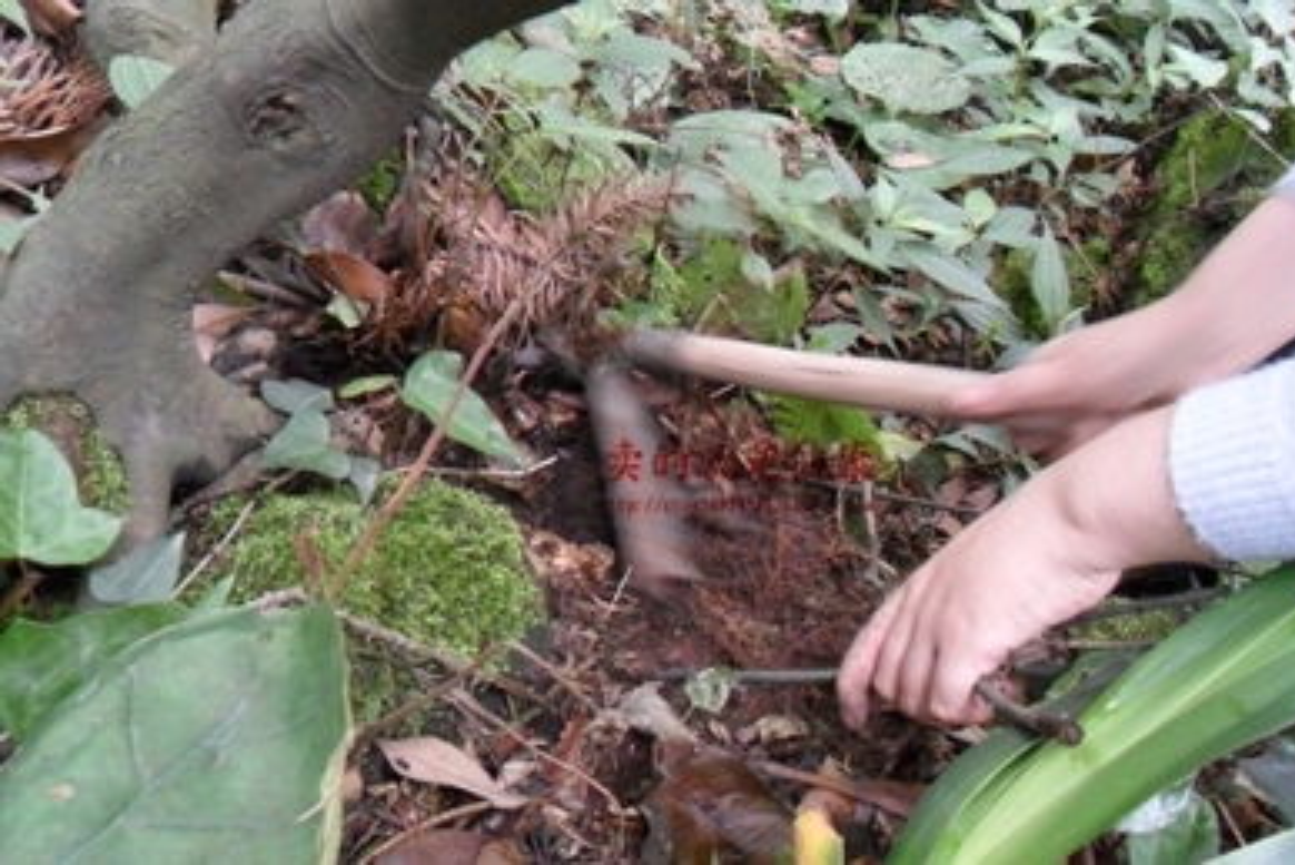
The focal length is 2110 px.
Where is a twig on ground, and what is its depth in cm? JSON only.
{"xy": [982, 689], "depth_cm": 92.1}
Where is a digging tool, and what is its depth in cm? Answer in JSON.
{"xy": [802, 372], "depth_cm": 103.5}
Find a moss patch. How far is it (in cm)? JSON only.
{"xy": [402, 572], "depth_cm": 99.8}
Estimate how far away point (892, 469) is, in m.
1.181
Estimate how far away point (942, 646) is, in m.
0.919
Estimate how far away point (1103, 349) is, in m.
1.009
